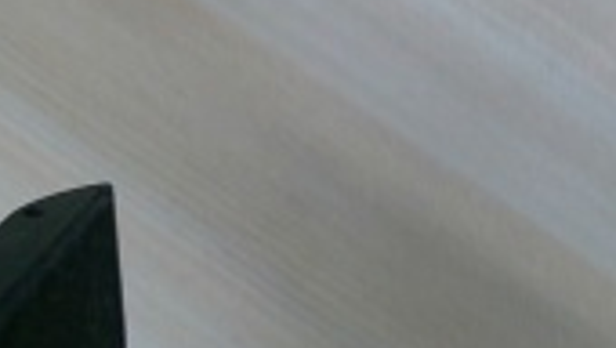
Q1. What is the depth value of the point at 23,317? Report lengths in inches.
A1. Close to 2.9 inches.

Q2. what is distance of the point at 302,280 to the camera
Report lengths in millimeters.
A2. 187 millimeters or so.

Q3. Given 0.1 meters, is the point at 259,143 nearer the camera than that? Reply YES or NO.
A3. NO

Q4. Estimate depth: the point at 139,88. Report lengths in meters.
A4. 0.198 meters or so.

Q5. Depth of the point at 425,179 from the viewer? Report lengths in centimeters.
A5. It's about 18.9 centimeters away.

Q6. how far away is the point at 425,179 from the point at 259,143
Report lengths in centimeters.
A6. About 4.1 centimeters, straight-line.

